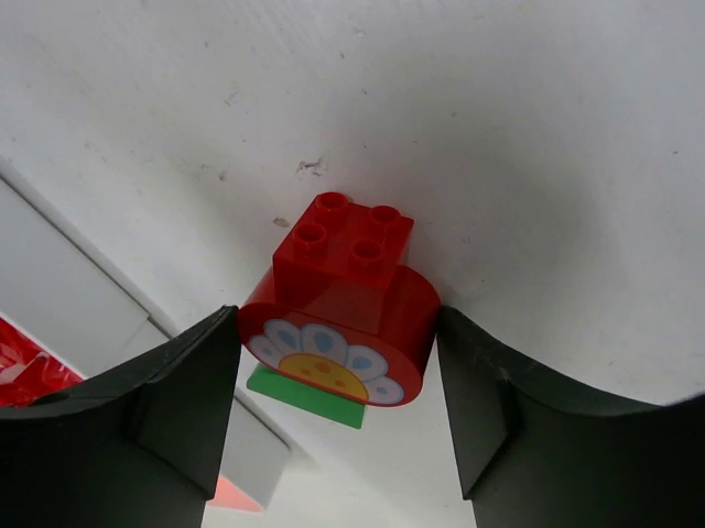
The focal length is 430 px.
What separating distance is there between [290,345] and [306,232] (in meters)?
0.04

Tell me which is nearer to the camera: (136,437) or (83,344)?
(136,437)

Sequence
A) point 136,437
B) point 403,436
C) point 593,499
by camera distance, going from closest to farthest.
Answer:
point 593,499 → point 136,437 → point 403,436

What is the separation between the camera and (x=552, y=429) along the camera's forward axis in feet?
0.20

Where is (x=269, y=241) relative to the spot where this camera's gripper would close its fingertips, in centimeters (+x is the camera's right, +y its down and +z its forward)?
(-2.6, -2.7, 0.8)

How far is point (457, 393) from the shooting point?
0.12 metres

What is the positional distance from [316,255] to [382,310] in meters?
0.03

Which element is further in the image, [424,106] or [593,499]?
[424,106]

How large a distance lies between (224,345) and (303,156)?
0.06 meters

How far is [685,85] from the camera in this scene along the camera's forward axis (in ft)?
0.28

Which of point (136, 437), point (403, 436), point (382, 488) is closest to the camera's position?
point (136, 437)

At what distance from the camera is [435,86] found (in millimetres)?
103

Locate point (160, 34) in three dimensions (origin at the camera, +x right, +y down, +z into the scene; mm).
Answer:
(-54, -65, 118)

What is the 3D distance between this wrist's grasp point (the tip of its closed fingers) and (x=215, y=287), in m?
0.07

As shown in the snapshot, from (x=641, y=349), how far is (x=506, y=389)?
8.0cm

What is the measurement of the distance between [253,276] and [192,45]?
0.09m

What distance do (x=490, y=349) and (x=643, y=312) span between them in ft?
0.19

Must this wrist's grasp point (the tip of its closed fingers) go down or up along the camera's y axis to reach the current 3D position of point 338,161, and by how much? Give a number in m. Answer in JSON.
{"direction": "up", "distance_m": 0.048}

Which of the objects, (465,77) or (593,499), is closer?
(593,499)

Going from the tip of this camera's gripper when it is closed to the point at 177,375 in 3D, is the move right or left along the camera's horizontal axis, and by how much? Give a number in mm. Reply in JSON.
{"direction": "left", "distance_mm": 34}

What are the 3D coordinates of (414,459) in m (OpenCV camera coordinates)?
(0.032, 0.101, 0.230)

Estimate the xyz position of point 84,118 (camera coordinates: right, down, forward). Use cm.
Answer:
(-9.5, -5.3, 14.9)

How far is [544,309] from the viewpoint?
0.443 ft

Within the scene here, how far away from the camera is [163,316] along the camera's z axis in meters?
0.22

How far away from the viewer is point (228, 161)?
13.9cm

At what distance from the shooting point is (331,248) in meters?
0.12

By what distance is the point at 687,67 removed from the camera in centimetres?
8.4
